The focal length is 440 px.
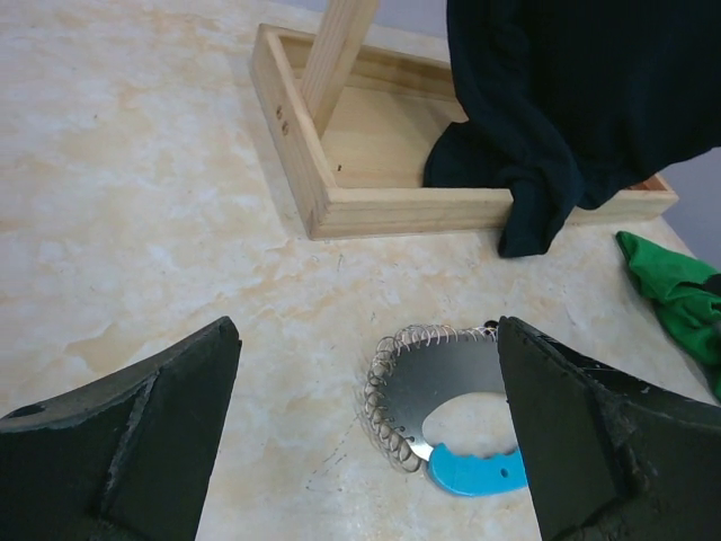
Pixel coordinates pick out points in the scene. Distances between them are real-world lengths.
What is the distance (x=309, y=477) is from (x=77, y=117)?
0.332 meters

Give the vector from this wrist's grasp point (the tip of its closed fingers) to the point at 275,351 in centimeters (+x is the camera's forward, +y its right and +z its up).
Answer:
(16.2, -6.5, -3.7)

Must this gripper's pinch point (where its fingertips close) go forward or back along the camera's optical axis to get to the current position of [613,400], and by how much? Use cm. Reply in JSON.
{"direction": "back", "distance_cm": 6.7}

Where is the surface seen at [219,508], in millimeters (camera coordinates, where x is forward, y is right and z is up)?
(245, -83, -134)

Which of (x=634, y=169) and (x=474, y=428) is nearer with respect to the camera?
(x=474, y=428)

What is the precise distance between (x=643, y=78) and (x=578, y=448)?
1.482 ft

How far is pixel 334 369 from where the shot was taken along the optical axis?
1.055 feet

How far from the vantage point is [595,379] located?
9.4 cm

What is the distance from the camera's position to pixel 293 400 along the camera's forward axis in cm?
29.7

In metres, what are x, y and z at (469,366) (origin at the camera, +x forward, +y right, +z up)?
(0.370, 0.087, -0.080)

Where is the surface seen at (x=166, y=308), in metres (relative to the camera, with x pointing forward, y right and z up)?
(0.296, -0.135, -0.025)

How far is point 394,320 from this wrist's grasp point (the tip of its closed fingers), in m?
0.221

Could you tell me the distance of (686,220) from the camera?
2.309 ft

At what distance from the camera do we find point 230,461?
261 mm

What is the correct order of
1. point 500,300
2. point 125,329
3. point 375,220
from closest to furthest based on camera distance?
point 125,329 → point 375,220 → point 500,300

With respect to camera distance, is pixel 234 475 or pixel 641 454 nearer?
pixel 641 454

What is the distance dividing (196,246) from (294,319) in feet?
0.304

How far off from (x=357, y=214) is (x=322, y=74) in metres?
0.120

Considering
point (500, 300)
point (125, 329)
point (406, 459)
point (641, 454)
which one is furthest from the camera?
point (500, 300)

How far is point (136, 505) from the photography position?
8.5 centimetres

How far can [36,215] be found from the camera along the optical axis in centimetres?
29.6

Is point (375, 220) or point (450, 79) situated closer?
point (375, 220)

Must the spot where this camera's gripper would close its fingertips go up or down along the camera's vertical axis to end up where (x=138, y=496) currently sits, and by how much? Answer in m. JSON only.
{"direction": "down", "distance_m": 0.025}

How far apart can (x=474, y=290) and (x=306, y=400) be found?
0.674 ft

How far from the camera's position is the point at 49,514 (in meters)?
0.066

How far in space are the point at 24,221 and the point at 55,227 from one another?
1.8 centimetres

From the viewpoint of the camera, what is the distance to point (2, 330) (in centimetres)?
25.1
